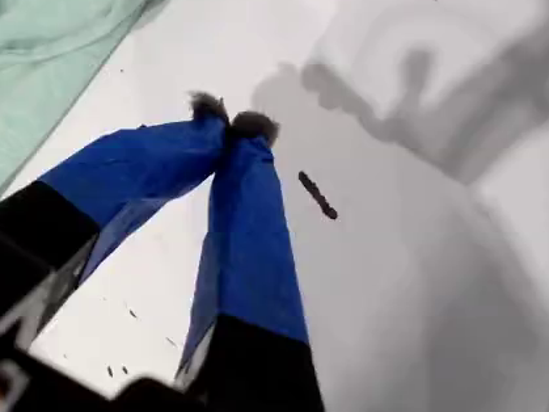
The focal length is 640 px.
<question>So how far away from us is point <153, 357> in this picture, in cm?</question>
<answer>Roughly 23.1 cm</answer>
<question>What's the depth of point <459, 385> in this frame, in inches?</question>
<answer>Roughly 6.4 in</answer>
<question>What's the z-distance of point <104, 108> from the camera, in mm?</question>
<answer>Roughly 226 mm</answer>
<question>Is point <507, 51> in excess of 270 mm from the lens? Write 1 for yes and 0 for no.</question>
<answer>0</answer>
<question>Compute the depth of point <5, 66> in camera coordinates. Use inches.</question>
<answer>Roughly 10.3 in</answer>
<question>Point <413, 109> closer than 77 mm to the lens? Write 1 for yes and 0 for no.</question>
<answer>0</answer>
